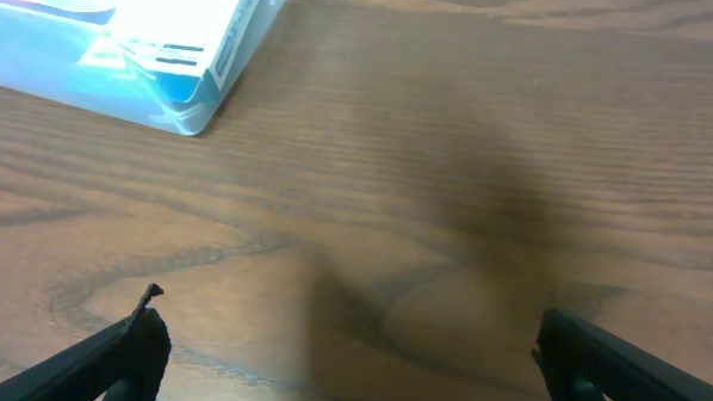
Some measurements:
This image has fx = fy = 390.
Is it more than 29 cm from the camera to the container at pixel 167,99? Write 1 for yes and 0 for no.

0

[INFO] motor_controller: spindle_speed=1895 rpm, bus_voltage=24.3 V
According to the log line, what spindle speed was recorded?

The recorded spindle speed was 1895 rpm.

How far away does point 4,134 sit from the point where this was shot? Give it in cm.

22.5 cm

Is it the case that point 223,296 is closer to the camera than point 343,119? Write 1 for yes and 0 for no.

1

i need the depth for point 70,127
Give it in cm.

22.7 cm

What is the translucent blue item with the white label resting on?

The translucent blue item is resting on the wooden surface.

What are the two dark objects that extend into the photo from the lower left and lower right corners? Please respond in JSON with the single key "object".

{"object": "gripper fingers"}

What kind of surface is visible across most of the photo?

The surface is brown wood with a visible grain.

